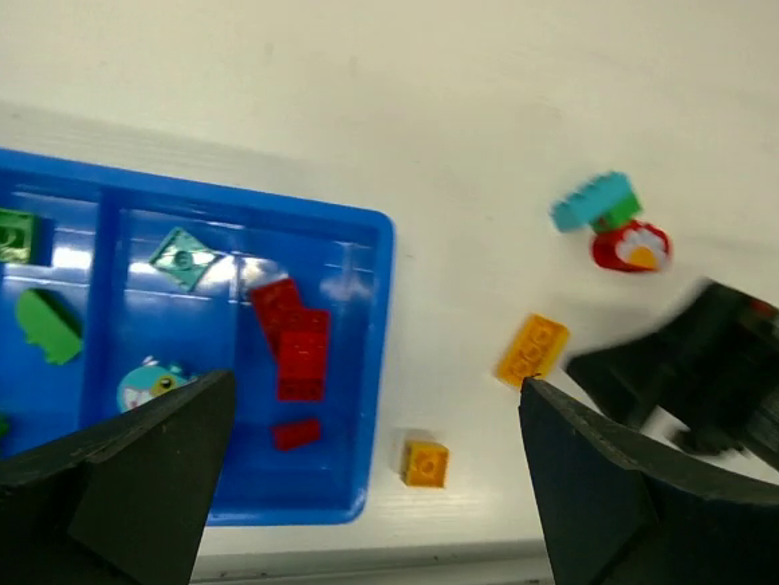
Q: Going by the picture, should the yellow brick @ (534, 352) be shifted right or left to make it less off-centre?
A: Left.
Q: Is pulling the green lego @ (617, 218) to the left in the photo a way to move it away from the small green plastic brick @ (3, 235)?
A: No.
